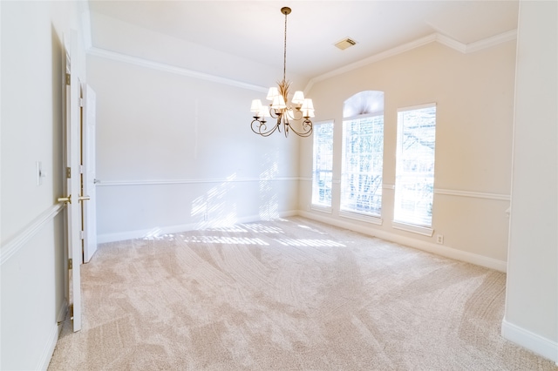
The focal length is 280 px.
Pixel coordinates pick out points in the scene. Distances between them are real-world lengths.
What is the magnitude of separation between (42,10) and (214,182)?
12.3 feet

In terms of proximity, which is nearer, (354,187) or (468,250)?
(468,250)

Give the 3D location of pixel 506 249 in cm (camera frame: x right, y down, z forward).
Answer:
(270, 76, 329)

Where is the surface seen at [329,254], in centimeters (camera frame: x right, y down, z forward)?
(69, 95, 379)

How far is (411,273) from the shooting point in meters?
3.21

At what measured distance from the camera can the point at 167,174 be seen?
466 cm

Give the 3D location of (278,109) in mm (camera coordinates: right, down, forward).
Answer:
(-5, -874, 3168)

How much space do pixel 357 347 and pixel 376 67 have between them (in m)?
4.31

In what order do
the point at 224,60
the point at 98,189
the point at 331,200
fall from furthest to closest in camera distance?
the point at 331,200 → the point at 224,60 → the point at 98,189

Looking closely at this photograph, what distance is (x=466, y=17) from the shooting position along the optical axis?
10.3ft

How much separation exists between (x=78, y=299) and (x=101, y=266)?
140 centimetres

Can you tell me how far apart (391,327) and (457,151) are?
2671 millimetres

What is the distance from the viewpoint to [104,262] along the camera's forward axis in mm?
3354

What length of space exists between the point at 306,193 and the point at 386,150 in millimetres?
2251

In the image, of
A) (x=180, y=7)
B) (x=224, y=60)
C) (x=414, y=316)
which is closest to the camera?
(x=414, y=316)

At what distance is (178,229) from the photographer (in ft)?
15.8

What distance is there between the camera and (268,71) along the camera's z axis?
210 inches

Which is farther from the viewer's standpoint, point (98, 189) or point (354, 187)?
point (354, 187)

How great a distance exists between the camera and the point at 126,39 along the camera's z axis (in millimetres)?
3934

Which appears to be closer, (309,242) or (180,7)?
(180,7)

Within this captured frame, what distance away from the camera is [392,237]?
4.48 m

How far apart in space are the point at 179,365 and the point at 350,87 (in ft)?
16.1

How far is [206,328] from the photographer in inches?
81.4
